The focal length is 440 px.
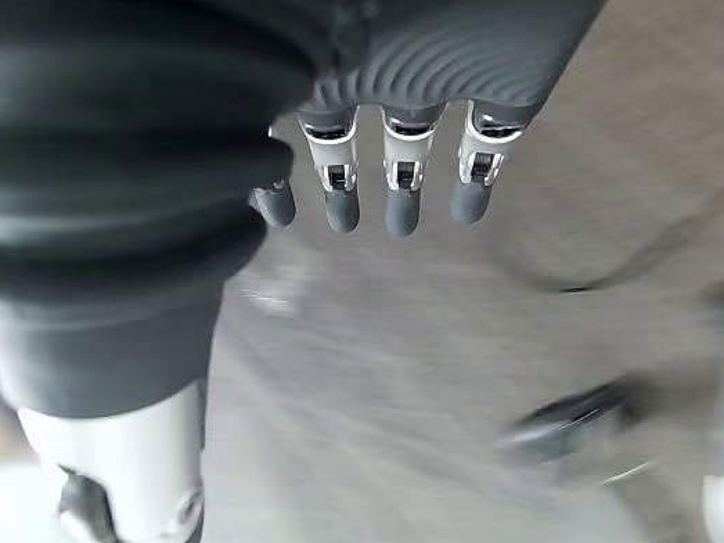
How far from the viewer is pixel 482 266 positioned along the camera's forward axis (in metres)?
0.63

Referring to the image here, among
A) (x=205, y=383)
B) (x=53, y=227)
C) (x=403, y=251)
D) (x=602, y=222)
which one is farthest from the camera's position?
(x=403, y=251)

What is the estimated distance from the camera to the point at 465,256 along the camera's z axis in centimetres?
63.3

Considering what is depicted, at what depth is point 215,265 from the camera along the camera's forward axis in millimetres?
63

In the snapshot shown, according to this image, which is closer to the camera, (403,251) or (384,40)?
(384,40)

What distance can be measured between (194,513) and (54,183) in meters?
0.06

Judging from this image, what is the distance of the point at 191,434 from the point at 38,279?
3.6 centimetres

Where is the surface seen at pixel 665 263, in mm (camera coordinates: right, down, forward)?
(365, -9, 526)

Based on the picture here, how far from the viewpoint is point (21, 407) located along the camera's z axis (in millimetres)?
60

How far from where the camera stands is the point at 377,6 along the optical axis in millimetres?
69

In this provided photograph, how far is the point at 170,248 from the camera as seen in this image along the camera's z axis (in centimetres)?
5.7

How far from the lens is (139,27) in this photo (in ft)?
0.14

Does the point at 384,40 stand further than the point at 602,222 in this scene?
No

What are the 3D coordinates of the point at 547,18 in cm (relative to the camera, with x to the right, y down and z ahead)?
(3.5, -4.7, 8.2)

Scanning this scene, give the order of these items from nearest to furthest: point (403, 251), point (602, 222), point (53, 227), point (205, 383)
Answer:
point (53, 227) < point (205, 383) < point (602, 222) < point (403, 251)

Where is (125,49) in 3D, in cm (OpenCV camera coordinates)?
(-2.3, -2.2, 4.3)

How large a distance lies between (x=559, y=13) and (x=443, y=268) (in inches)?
22.87

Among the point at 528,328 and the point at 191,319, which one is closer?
the point at 191,319

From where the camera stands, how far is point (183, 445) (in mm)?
70

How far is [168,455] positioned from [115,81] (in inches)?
2.12

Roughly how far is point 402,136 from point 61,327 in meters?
0.13

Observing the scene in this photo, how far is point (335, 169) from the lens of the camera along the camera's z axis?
0.531 ft
